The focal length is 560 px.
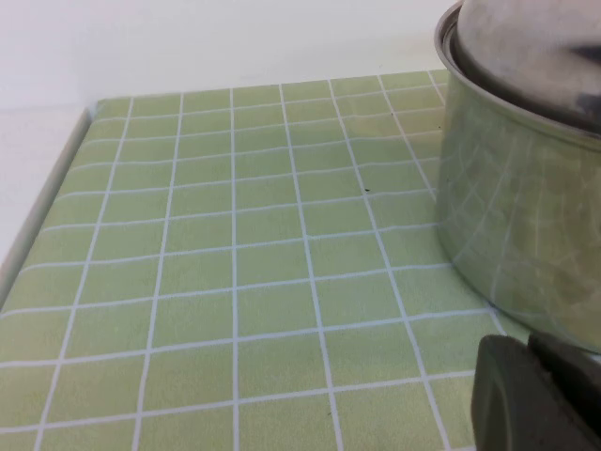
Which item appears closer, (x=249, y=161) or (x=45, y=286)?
(x=45, y=286)

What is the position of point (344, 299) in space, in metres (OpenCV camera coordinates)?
(0.026, 0.044, 0.343)

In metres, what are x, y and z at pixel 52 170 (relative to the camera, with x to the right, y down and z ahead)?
(-0.219, -0.050, 0.497)

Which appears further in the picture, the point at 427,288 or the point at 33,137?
the point at 33,137

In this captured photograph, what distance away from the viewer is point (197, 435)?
281 millimetres

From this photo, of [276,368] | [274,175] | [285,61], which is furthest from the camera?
[285,61]

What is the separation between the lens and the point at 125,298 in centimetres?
36.2

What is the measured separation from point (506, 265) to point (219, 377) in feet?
0.544

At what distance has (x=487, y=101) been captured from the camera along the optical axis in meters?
0.250

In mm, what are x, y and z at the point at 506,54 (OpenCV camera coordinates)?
(96, -82, 266)

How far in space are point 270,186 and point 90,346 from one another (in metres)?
0.182

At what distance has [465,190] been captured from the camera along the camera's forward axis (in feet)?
1.011

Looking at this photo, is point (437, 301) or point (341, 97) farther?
point (341, 97)

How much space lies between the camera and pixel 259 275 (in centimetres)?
36.6

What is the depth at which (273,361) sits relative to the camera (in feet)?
1.024

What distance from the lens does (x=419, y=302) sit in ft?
1.103

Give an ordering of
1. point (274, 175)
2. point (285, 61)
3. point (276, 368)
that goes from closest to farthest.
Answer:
1. point (276, 368)
2. point (274, 175)
3. point (285, 61)

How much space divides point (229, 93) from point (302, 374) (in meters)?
0.363

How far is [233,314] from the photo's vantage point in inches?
13.47

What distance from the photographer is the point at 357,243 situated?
0.383 meters

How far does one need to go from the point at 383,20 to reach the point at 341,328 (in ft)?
1.162

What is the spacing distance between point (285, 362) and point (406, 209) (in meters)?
0.154

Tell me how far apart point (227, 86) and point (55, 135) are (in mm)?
176
